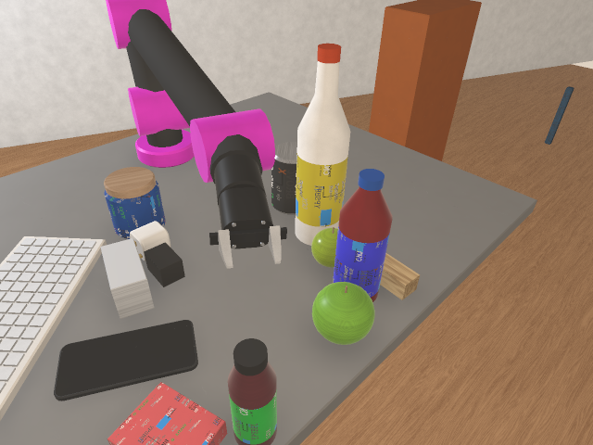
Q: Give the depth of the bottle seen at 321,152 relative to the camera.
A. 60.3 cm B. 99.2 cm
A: A.
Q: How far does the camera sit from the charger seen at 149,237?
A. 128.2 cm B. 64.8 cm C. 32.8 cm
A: B.
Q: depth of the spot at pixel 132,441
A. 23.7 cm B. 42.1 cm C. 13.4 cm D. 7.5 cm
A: B.
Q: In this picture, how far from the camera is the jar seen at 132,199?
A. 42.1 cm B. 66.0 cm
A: B.
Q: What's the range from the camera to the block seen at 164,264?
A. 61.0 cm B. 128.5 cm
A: A.
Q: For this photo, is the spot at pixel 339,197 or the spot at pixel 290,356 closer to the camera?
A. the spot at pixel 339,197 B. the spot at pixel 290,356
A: B.
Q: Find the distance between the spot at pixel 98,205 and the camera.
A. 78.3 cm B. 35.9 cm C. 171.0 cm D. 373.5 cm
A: A.
